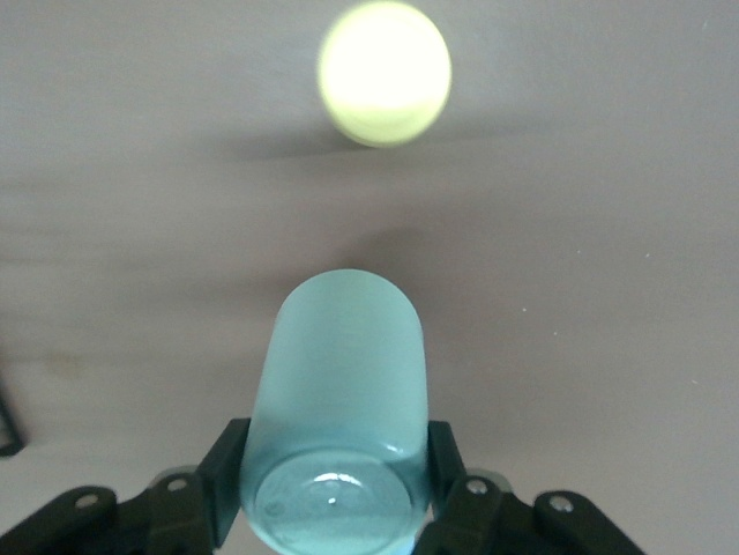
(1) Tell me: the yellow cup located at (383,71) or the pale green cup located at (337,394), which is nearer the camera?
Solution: Of the two, the yellow cup located at (383,71) and the pale green cup located at (337,394), the one nearest the camera is the pale green cup.
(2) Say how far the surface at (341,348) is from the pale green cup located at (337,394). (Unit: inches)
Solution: Between the surface at (341,348) and the pale green cup located at (337,394), the distance is 0.9 in.
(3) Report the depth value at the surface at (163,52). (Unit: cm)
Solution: The surface at (163,52) has a depth from the camera of 25.7 cm.
